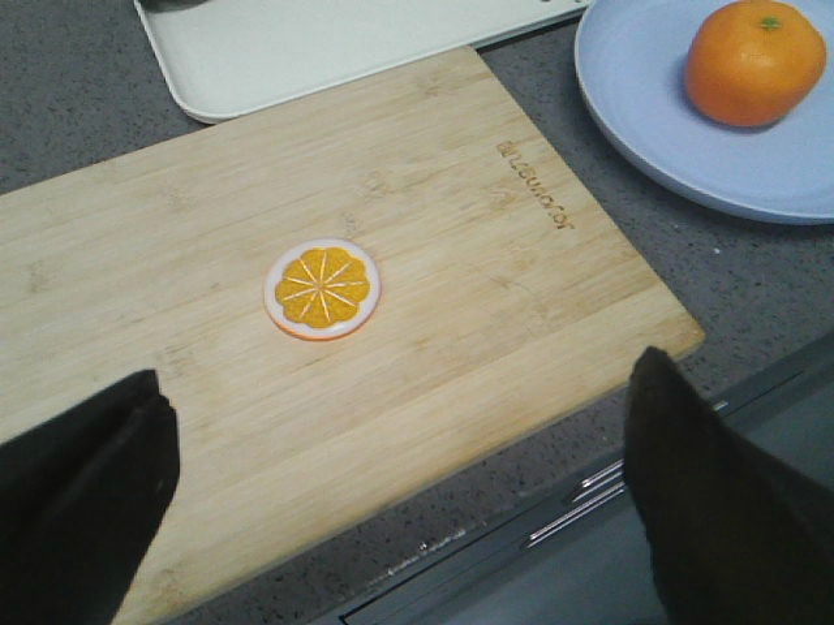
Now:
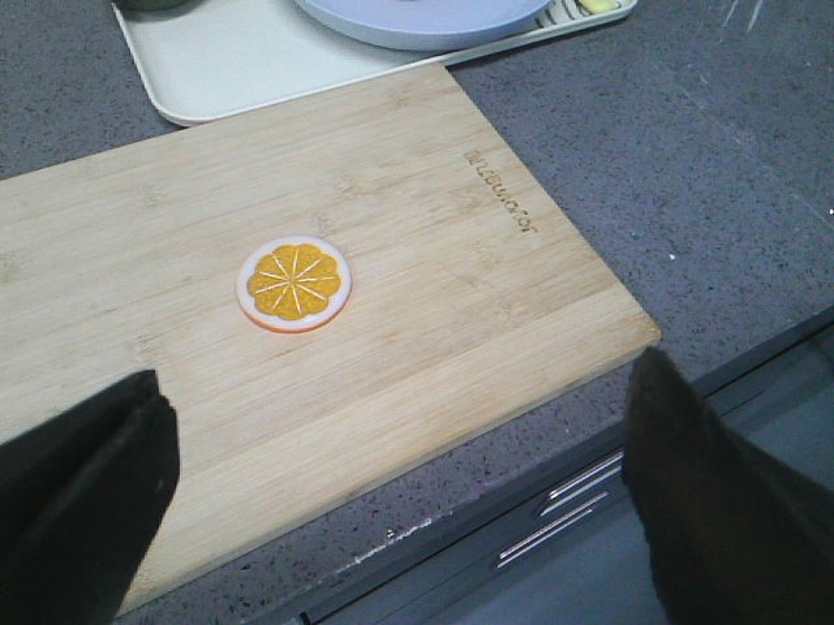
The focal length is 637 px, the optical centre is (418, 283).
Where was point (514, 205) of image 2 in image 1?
[549, 199]
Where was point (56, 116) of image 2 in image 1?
[80, 115]
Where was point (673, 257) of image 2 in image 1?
[717, 251]
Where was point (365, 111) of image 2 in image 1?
[391, 101]
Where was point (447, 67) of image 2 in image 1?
[478, 50]
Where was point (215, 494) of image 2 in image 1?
[248, 509]
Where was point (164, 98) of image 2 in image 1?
[187, 94]
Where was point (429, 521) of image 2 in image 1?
[462, 532]
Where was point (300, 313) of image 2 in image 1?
[329, 320]
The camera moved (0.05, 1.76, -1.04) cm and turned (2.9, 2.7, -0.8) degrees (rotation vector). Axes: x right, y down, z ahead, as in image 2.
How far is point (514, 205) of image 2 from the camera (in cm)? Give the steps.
Same point in image 1: (549, 199)
Lens distortion: small
Corrected for the turn = (549, 199) rotated by (-2.9, -2.7, 0.8) degrees = (518, 234)
Disparity in y = 234 - 205 = 29 px
Pixels from centre = 234 - 283 = -49 px
Depth = (focal length × move down - pixels from centre × move ahead) / disparity = (637 × 1.76 - (-49) × (-1.04)) / 29 = (1121.12 - 50.96) / 29 = 1070.16 / 29 = 36.9 cm
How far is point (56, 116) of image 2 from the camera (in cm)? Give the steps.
Same point in image 1: (80, 115)
Lens distortion: small
Corrected for the turn = (80, 115) rotated by (-2.9, -2.7, 0.8) degrees = (47, 140)
Disparity in y = 140 - 116 = 24 px
Pixels from centre = 140 - 283 = -143 px
Depth = (focal length × move down - pixels from centre × move ahead) / disparity = (637 × 1.76 - (-143) × (-1.04)) / 24 = (1121.12 - 148.72) / 24 = 972.4 / 24 = 40.5 cm
